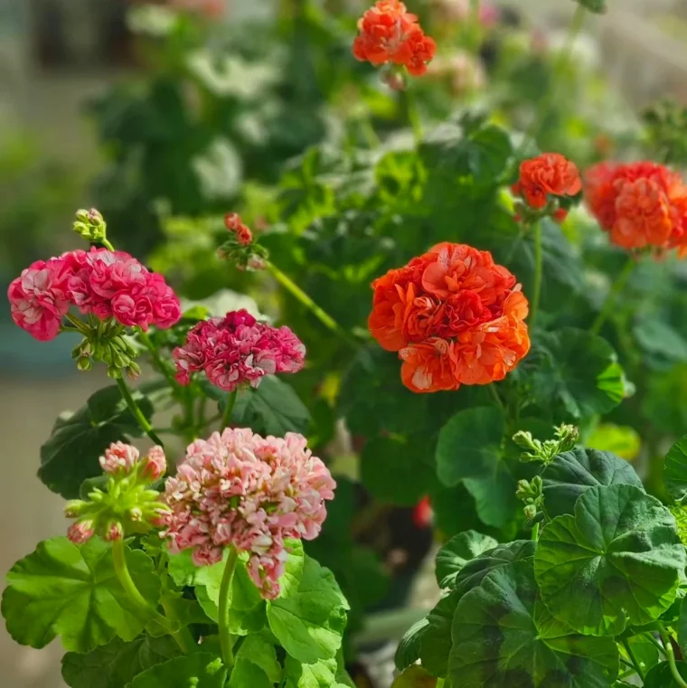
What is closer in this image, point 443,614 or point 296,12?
point 443,614

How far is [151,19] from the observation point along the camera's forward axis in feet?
6.63

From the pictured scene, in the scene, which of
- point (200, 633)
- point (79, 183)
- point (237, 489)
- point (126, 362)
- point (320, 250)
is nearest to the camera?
point (237, 489)

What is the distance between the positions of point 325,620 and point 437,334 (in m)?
0.23

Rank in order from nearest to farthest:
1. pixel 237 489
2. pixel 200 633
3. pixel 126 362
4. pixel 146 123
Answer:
pixel 237 489, pixel 126 362, pixel 200 633, pixel 146 123

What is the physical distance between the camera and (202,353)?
0.66m

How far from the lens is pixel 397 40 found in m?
0.82

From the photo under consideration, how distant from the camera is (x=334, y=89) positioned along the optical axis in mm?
1979

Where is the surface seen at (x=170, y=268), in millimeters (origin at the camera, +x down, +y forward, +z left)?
(-117, 1401, 270)

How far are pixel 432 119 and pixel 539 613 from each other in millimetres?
1244

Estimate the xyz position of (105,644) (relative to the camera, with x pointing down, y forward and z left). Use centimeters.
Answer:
(22, 67, 18)

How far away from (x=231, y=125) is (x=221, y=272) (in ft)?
2.47

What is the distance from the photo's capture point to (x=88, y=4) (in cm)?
414

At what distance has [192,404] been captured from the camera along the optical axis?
2.86 ft

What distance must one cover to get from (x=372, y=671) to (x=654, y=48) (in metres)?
1.95

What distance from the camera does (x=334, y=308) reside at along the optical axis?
3.41 feet

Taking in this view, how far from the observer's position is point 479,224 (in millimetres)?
984

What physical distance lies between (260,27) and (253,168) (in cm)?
56

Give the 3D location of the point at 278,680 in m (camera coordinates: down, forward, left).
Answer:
(0.26, 0.70, 0.05)

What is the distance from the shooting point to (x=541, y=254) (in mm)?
902

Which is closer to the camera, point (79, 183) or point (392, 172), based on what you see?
point (392, 172)

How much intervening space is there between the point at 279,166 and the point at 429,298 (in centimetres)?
136
